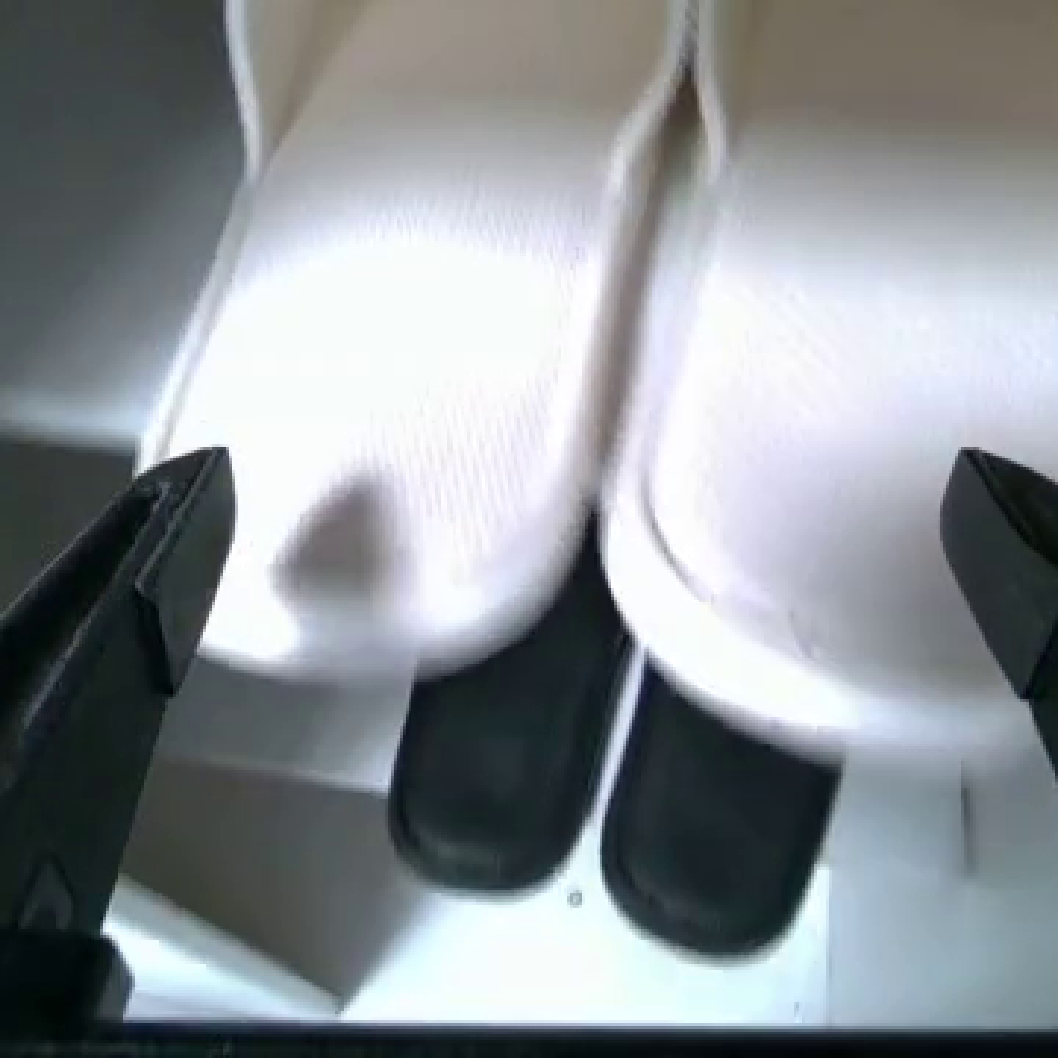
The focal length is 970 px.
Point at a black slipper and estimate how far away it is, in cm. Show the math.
Location: (721, 806)
Endpoints: (672, 941), (741, 734)
Size in pixels = √((741 − 672)² + (941 − 734)²) = 218 px
Actual size ≈ 8.2 cm
Depth = focal length × actual size ÷ size in pixels = 970 × 8.2 ÷ 218 = 36.5 cm
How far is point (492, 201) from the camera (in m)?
0.183
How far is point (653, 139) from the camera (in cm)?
19.5
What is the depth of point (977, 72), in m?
0.183
